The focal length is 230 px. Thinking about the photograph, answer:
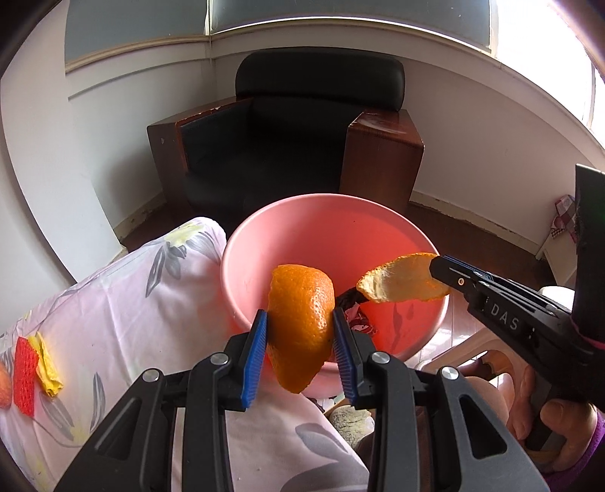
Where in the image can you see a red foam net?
[25,373]

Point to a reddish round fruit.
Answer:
(5,386)

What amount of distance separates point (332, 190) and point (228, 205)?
31.0 cm

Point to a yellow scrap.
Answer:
(47, 373)

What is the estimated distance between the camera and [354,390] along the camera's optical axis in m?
0.067

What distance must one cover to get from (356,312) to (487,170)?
1.206m

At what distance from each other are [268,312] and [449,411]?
9.7cm

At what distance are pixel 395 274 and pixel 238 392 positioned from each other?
0.160 m

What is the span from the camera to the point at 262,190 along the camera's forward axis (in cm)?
63.9

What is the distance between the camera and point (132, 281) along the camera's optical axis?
0.223m

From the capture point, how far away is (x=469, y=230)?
1.096 meters

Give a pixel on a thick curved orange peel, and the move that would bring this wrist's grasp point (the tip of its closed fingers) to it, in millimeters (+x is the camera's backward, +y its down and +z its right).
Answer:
(301, 322), offset (20, -3, 0)

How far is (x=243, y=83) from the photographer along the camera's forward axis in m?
0.883

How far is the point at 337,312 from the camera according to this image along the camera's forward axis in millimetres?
116

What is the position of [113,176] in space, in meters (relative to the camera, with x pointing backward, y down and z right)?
(-0.825, -0.399, -0.930)

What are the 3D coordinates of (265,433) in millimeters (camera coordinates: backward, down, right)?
(-133, 128, -26)

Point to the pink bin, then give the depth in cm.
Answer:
[242,265], 24.4 cm

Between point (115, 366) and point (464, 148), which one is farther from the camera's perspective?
point (464, 148)

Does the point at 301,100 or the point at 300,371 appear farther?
the point at 301,100

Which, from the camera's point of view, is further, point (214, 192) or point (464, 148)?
point (464, 148)

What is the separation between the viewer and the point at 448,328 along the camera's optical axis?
688 millimetres

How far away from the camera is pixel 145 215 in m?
1.078
